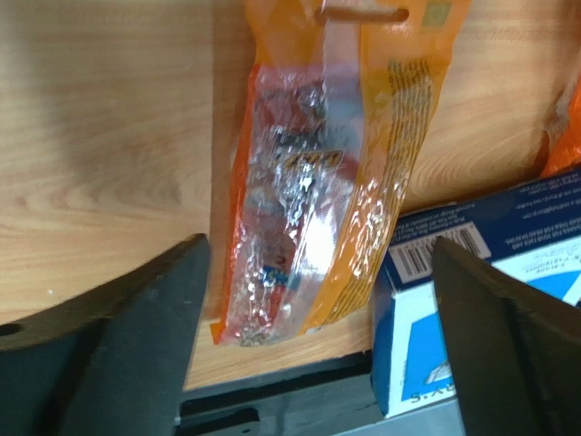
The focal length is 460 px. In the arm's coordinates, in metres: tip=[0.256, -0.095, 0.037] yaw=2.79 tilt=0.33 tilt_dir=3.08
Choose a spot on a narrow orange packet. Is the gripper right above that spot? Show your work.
Narrow orange packet: pixel (331, 141)
Where the gripper would land: (318, 239)
Gap right in the picture ≈ 0.006 m
Gap up in the picture ≈ 0.036 m
Picture right, in the arm's axes = (cos(yaw), sin(yaw)) = (cos(2.79), sin(2.79)) = (-0.939, 0.344)
Picture up, in the arm's axes = (-sin(yaw), cos(yaw)) = (-0.344, -0.939)
Move = gap right · picture right + gap up · picture up = 0.006 · (-0.939, 0.344) + 0.036 · (-0.344, -0.939) = (-0.018, -0.032) m
Goal = tip + move = (0.256, -0.095) + (-0.018, -0.032) = (0.238, -0.127) m
Distance to move = √((-0.018)² + (-0.032)²) = 0.037 m
Lined up (within 0.02 m)? 0.037 ≥ 0.02, so no
